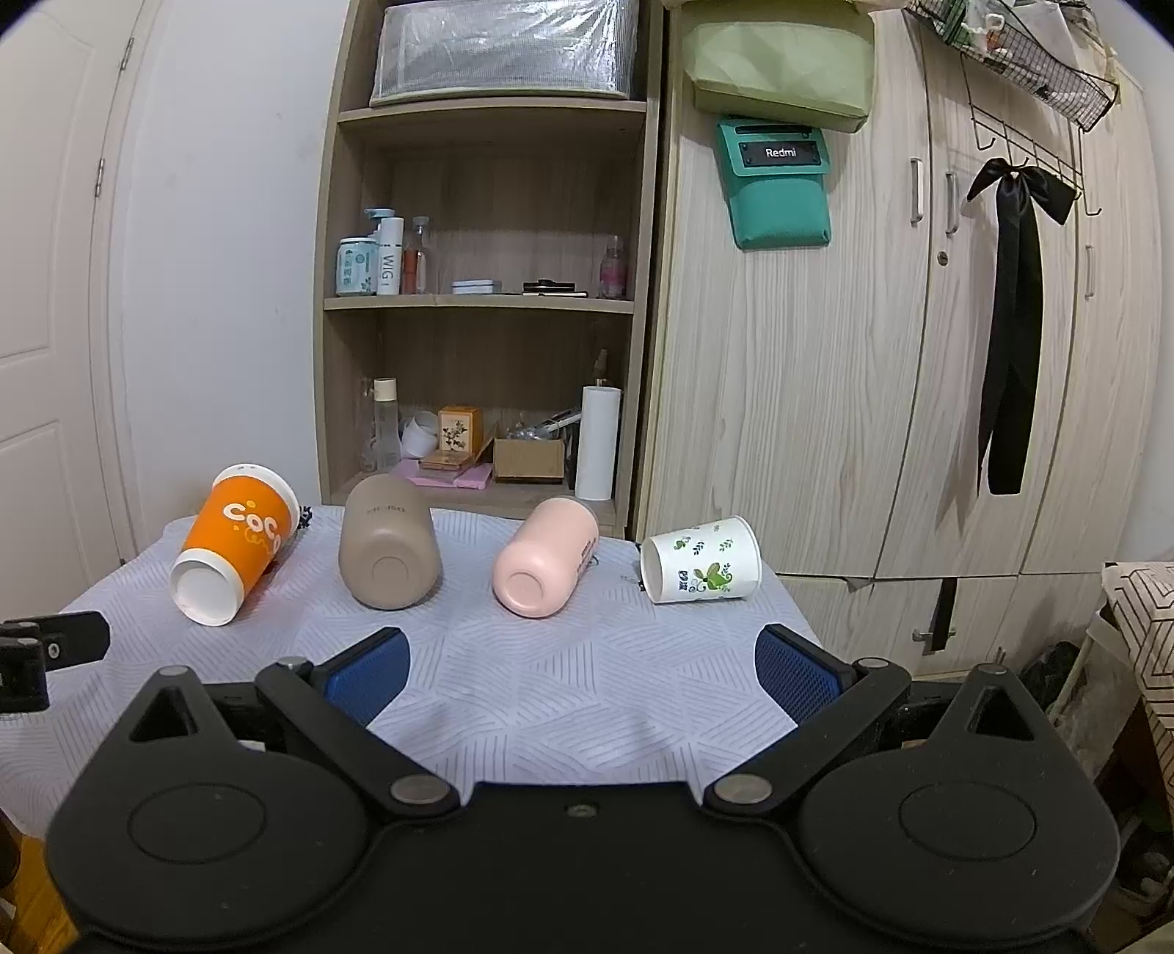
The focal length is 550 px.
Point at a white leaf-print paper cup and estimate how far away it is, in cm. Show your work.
Location: (701, 562)
Opposite edges: (641, 564), (761, 555)
Size in pixels = sqrt((761 - 641)**2 + (564 - 555)**2) = 120 px
Real size ~ 9.4 cm
Distance from the camera = focal length * real size / size in pixels = 550 * 9.4 / 120 = 43.1 cm
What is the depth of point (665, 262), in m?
0.62
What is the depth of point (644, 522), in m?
0.75
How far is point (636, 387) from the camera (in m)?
0.74
